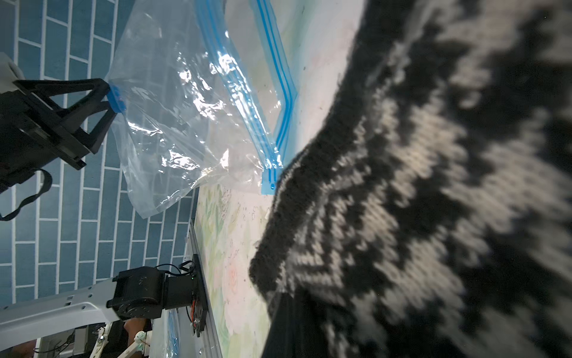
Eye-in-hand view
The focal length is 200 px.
(1) Quick one: depth of the spot at [304, 305]?
Solution: 8 cm.
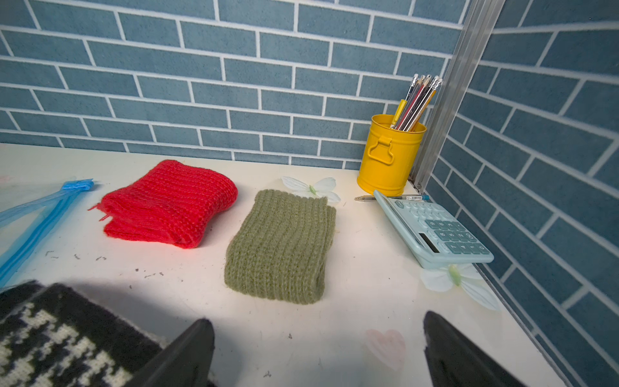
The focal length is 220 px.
(2) Quick one: depth of the spot at [554, 281]?
Solution: 26 cm.
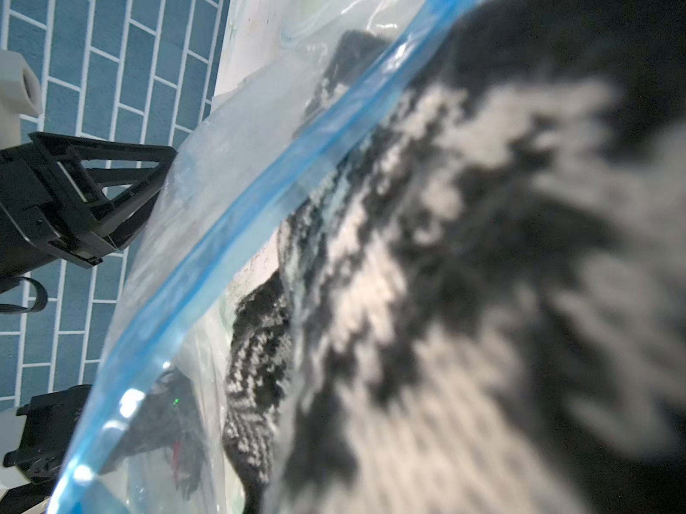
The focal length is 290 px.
(3) Quick one: depth of the spot at [74, 114]?
Solution: 50 cm.
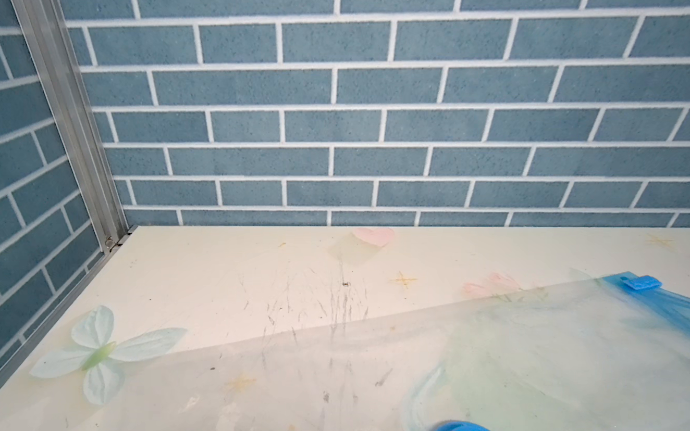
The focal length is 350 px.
(4) Quick one: depth of the spot at [312, 178]?
Solution: 48 cm.
